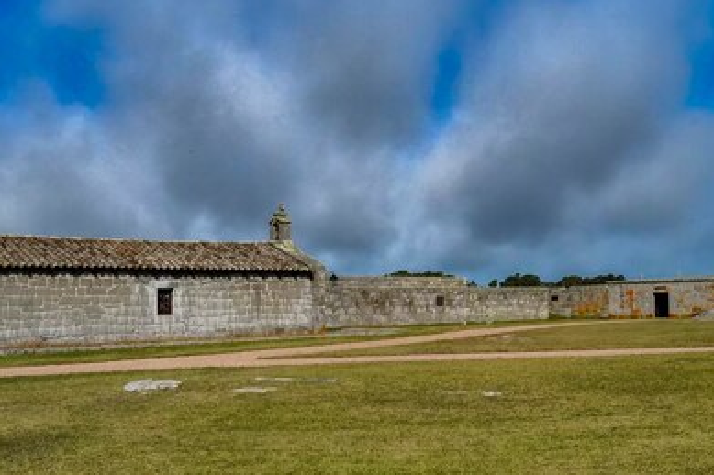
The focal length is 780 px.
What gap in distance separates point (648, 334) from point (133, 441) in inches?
757

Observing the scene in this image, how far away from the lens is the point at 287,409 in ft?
33.2

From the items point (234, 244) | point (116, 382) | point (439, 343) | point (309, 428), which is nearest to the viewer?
point (309, 428)

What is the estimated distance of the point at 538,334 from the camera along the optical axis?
25826 millimetres

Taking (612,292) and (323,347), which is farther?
(612,292)

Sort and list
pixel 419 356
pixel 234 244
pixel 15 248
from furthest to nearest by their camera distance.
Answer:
pixel 234 244, pixel 15 248, pixel 419 356

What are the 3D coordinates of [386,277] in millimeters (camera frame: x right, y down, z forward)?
(1474, 2078, 39437)

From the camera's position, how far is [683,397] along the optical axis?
1044cm

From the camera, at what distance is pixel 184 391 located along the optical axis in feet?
40.4

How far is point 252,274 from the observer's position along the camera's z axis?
104 ft

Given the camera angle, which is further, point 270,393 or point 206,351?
point 206,351

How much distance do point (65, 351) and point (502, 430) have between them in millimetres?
19806

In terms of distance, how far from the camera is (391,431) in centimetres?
855

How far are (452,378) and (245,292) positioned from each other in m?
19.3

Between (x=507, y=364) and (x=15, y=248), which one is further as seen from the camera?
(x=15, y=248)

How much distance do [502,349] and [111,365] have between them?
979cm

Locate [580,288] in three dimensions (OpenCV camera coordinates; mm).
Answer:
(13245, 3091, 46368)

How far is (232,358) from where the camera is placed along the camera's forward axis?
1967 cm

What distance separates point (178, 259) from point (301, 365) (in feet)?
49.4

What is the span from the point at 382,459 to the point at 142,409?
4.77 m

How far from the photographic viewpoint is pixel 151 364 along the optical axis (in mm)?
18744

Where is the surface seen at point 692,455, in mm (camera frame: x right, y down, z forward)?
(2969, 1936, 6848)

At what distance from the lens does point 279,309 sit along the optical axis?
32486 mm
